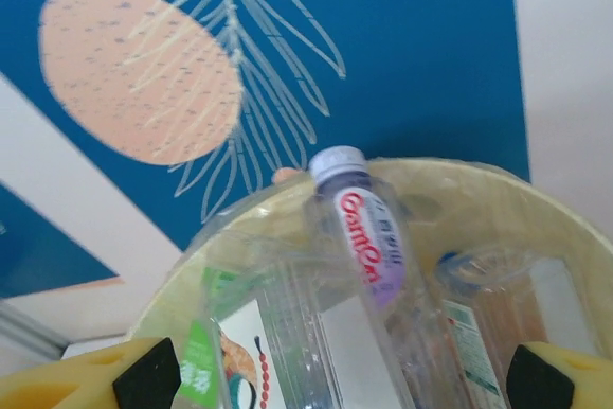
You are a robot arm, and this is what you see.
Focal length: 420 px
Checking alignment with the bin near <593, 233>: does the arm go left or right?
right
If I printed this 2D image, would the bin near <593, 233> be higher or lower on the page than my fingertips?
higher
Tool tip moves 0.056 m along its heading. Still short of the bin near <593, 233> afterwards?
yes
